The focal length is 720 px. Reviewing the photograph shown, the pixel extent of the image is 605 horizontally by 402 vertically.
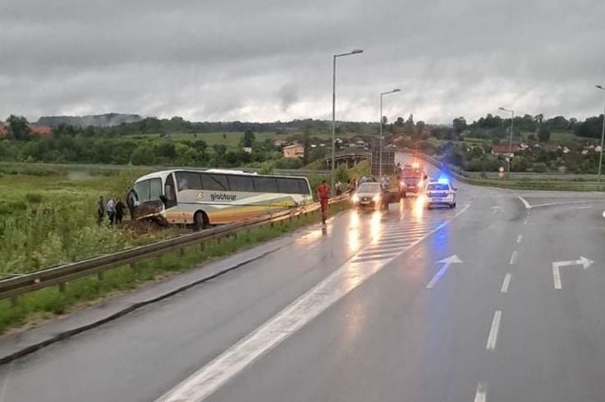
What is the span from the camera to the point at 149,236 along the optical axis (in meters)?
27.0

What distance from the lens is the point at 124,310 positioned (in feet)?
40.4

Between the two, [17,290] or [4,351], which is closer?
[4,351]

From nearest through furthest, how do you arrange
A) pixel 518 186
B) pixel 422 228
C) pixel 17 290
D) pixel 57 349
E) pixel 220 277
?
pixel 57 349, pixel 17 290, pixel 220 277, pixel 422 228, pixel 518 186

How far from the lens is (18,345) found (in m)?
9.76

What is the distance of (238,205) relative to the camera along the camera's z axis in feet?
123

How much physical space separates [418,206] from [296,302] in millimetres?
33053

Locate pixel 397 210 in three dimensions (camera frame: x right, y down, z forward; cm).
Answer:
(540, 57, 4103)

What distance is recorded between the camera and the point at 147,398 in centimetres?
750

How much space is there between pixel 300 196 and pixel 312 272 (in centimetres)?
2587

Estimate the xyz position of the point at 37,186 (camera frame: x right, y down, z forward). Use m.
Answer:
(-27.18, -1.54, 74.19)

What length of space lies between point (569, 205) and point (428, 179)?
24.1 metres

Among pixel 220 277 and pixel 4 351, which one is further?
pixel 220 277

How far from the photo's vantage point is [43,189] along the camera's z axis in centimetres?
6962

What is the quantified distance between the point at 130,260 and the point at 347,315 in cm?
611

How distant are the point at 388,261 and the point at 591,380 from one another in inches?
424

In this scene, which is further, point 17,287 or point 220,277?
point 220,277

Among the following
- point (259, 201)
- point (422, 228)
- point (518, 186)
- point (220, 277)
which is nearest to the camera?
point (220, 277)

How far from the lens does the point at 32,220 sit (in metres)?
23.1

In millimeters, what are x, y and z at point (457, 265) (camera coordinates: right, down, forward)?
(3897, 1618, 18266)

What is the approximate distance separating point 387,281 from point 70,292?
6487 mm

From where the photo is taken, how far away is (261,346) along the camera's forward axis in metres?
9.83

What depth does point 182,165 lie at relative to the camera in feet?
253
